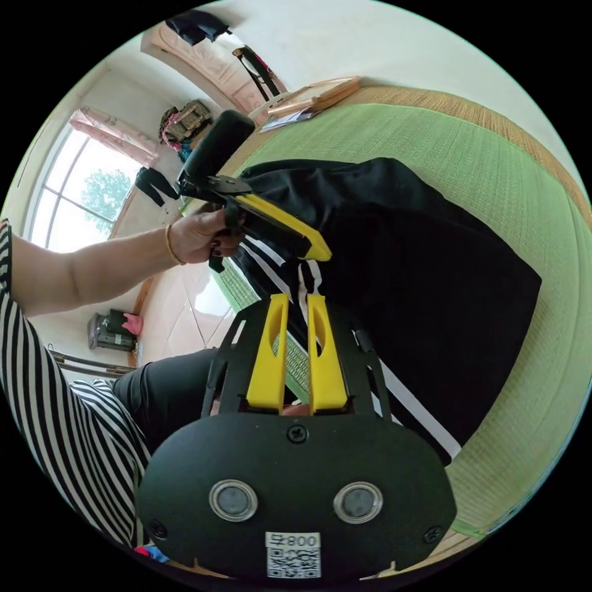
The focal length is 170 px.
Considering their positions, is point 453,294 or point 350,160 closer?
point 453,294

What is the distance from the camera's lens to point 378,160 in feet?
0.75

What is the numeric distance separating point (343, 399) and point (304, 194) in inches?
12.60

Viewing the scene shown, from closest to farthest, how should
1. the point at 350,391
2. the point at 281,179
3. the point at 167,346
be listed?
the point at 350,391, the point at 281,179, the point at 167,346

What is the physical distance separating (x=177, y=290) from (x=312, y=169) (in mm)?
2006

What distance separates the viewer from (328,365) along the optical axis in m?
0.07

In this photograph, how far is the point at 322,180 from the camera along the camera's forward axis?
0.895 ft

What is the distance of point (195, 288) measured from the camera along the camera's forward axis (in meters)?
1.50

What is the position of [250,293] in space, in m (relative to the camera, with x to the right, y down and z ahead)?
(-0.080, -0.012, 0.279)

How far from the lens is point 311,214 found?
0.26m

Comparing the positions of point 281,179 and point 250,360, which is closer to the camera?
point 250,360

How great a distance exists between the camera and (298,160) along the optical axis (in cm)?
32.7

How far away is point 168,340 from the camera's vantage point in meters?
1.57

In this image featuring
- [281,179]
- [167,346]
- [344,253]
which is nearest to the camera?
[344,253]

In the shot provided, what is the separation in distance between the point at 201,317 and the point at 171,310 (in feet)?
2.40

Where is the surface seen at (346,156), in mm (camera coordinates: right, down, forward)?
(102, -309, 287)

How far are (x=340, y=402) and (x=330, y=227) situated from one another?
0.720ft

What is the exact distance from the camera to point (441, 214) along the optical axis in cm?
16.6

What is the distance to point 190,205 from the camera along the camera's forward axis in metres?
0.64

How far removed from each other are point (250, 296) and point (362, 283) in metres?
0.18

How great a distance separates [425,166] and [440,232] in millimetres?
164

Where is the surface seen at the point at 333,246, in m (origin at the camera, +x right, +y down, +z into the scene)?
(0.044, -0.071, 0.215)

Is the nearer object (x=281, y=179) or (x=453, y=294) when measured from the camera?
(x=453, y=294)
